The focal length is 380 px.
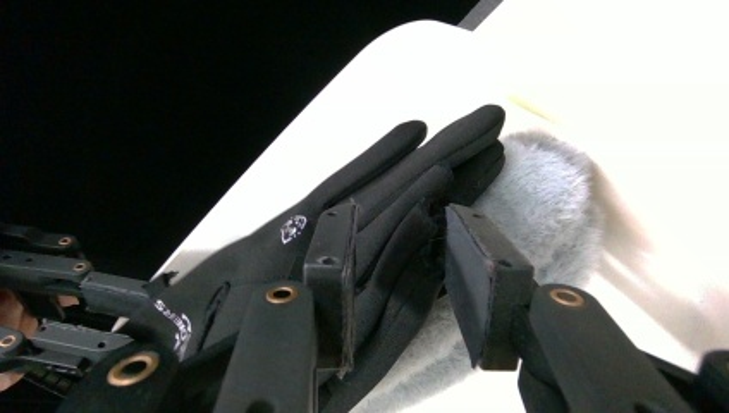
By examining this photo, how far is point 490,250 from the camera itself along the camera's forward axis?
0.254 ft

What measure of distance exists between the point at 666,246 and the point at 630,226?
1.7cm

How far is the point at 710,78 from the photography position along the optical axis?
0.195 meters

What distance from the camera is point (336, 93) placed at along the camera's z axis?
21.5 cm

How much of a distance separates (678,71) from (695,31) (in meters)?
0.028

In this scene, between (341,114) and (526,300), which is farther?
(341,114)

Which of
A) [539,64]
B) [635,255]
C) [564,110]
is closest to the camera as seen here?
[635,255]

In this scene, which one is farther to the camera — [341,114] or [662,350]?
[341,114]

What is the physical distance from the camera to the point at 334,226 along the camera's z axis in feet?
0.294

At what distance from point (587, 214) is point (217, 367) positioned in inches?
5.89

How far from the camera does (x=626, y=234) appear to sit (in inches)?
7.17

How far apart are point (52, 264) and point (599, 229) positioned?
0.872ft

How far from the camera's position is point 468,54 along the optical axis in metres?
0.179

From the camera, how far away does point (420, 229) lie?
13.6 cm

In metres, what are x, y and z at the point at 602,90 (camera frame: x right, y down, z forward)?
(0.145, -0.071, 0.225)

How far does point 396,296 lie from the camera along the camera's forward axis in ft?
0.469

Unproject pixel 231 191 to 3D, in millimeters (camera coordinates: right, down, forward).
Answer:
(-80, -9, 225)
